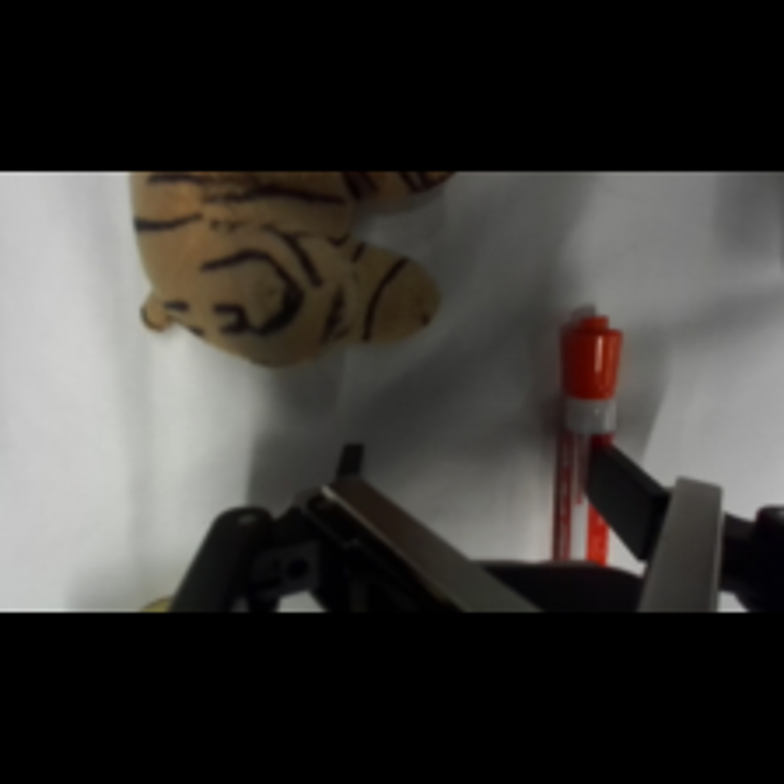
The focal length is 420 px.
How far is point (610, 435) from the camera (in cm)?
16.0
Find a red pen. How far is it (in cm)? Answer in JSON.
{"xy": [582, 428], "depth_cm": 15.9}
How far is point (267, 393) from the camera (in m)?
0.16
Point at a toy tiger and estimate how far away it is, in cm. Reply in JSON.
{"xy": [281, 264], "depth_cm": 7.9}
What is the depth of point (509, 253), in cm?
15.1
